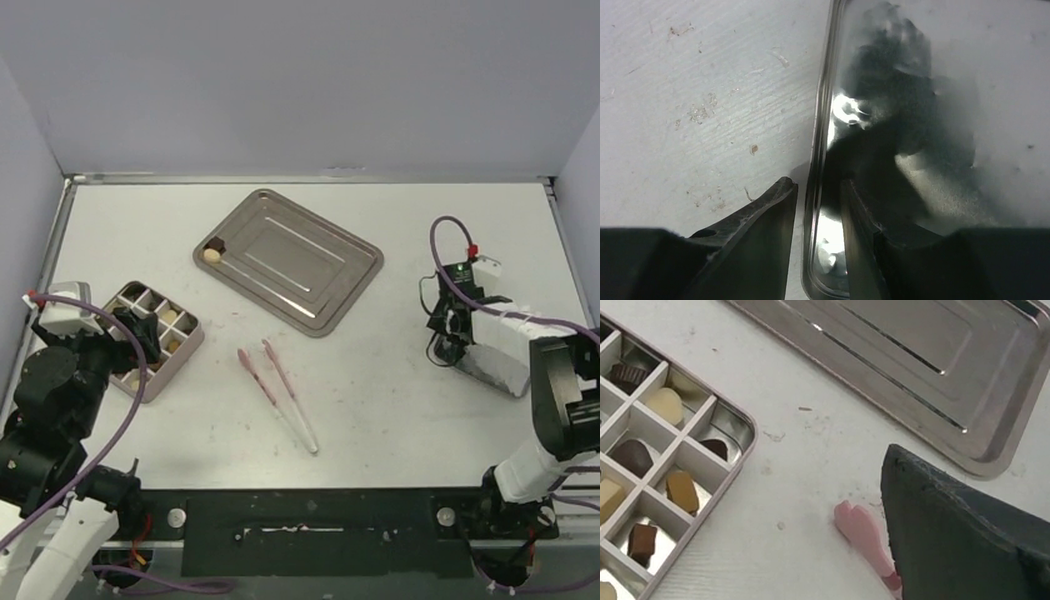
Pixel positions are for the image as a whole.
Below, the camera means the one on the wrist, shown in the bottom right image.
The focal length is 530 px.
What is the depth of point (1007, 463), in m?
0.49
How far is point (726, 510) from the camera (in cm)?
41.2
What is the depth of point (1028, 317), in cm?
59.8
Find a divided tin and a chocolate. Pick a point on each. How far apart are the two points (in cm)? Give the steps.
Divided tin: pixel (728, 421), depth ≈ 39.9 cm
Chocolate: pixel (632, 455), depth ≈ 37.9 cm
Gap across the image ≈ 7.2 cm
Depth gap = 39.9 − 37.9 = 2.0 cm
Distance = √(gap across the image² + depth gap²) = √(7.2² + 2.0²) = 7.5 cm
